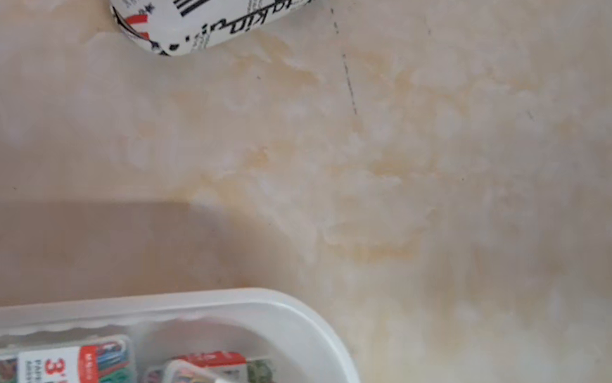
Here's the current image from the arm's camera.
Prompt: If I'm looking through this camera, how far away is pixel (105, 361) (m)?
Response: It's about 0.192 metres away.

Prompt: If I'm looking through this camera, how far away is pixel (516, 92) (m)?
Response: It's about 0.410 metres away.

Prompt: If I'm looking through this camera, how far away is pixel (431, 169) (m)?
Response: It's about 0.350 metres away.

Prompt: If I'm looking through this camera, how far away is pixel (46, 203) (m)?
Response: It's about 0.216 metres away.

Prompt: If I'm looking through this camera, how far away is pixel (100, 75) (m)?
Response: It's about 0.247 metres away.

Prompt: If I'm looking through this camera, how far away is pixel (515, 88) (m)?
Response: It's about 0.411 metres away.

